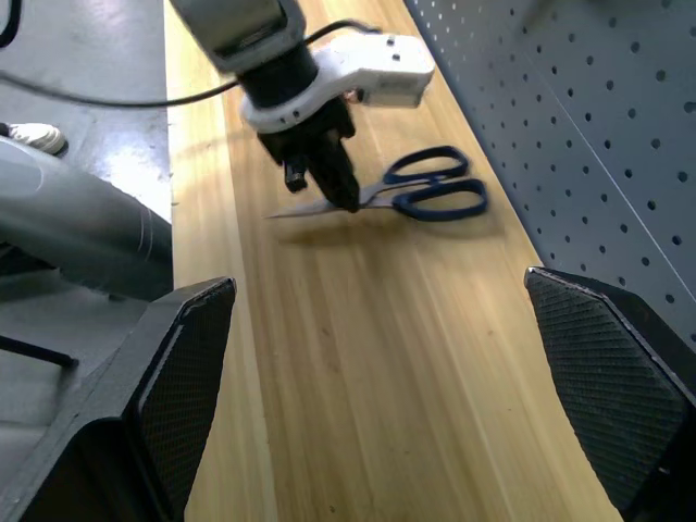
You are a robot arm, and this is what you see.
Question: What's the distance between the spot at pixel <396, 493> and the blue-handled scissors at <419, 196> in millimeters? Reply in plain English.
Answer: Around 225 millimeters.

Question: What's the distance between the spot at pixel <232, 204> and the spot at pixel <328, 395> in millimeters? Reply in plain English.
Answer: Around 176 millimeters.

Question: What's the distance between the spot at pixel <596, 54> and the spot at pixel <317, 89> in millimeters? Reply in plain English.
Answer: Around 177 millimeters.

Question: What's the distance between the spot at pixel <579, 161> and the spot at pixel <116, 152> in millimeters? Reply in plain English.
Answer: Around 1322 millimeters.

Question: Tell me: the blue-handled scissors at <419, 196> or the spot at pixel <116, 152>, which is nearer the camera? Reply in plain English.
Answer: Pretty sure it's the blue-handled scissors at <419, 196>.

Question: please estimate depth for the spot at pixel <596, 54>
Measure in millimeters. Reply in plain English.
Answer: The depth is 265 millimeters.

Question: Which lies at a shorter distance from the camera: the spot at pixel <317, 89> or the spot at pixel <579, 161>? Reply in plain English.
Answer: The nearer one is the spot at pixel <317, 89>.

Question: Depth check: is the spot at pixel <328, 395> in front of the spot at pixel <232, 204> from the camera's point of view? Return a boolean.
Answer: True

